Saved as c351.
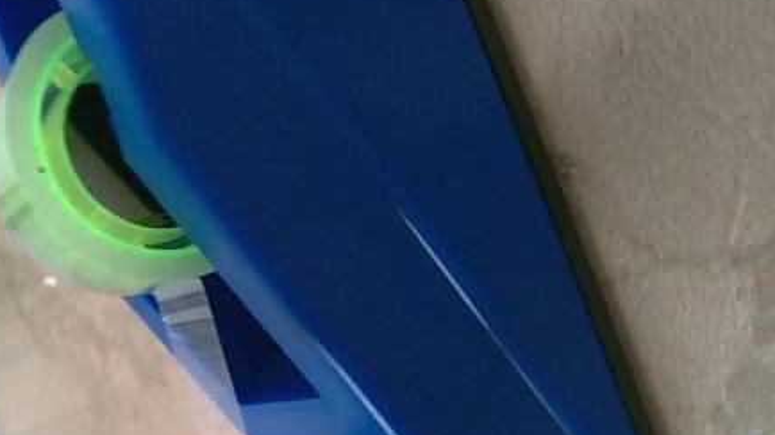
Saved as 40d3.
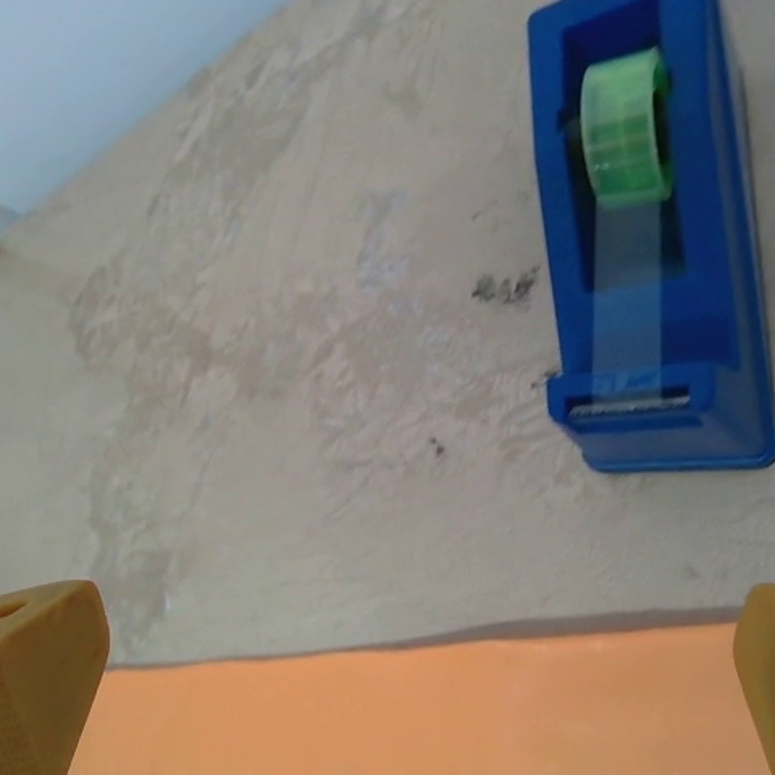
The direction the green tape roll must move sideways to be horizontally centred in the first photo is right.
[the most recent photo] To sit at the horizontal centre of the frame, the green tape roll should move left.
